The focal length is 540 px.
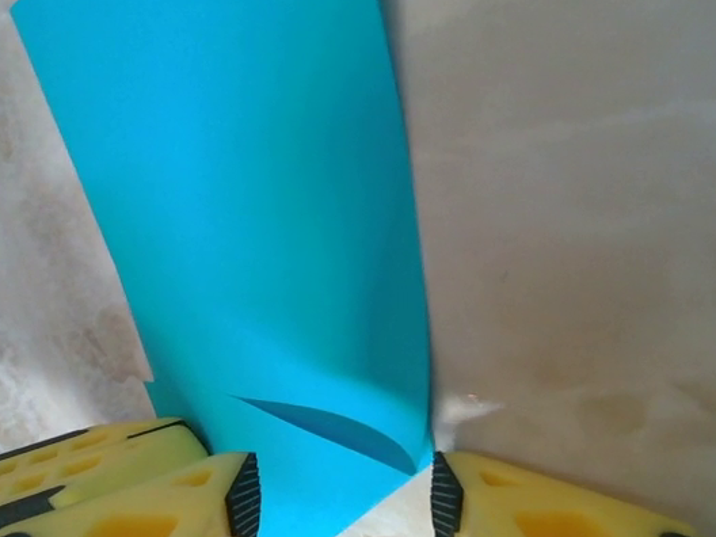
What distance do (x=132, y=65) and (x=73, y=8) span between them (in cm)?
2.4

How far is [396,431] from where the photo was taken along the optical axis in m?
0.098

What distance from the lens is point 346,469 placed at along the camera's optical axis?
0.366 ft

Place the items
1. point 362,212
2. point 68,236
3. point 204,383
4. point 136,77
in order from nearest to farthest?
point 362,212, point 136,77, point 204,383, point 68,236

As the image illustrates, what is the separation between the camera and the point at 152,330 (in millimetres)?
150

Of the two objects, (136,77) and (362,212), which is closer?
(362,212)

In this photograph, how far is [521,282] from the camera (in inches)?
2.95

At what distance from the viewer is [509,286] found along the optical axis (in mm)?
76

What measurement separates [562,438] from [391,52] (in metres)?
0.061

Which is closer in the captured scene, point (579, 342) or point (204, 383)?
point (579, 342)

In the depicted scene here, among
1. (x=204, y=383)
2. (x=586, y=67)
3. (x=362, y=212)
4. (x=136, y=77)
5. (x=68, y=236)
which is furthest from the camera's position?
(x=68, y=236)

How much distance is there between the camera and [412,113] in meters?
0.077

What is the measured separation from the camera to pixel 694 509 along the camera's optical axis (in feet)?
0.228

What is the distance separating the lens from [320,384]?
0.108 meters

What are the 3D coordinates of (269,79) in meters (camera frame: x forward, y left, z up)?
(0.090, 0.015, 0.032)

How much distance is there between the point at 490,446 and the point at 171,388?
0.333 feet

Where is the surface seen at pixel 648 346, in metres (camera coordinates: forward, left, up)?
(0.067, -0.036, -0.010)

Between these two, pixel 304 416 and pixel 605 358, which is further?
pixel 304 416

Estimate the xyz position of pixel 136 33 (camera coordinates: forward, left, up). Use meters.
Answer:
(0.109, 0.046, 0.049)

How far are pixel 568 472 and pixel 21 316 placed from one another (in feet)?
0.770

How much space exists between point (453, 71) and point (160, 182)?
0.252ft

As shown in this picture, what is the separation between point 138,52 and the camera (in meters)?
0.110

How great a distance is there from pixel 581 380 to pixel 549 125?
0.035 m
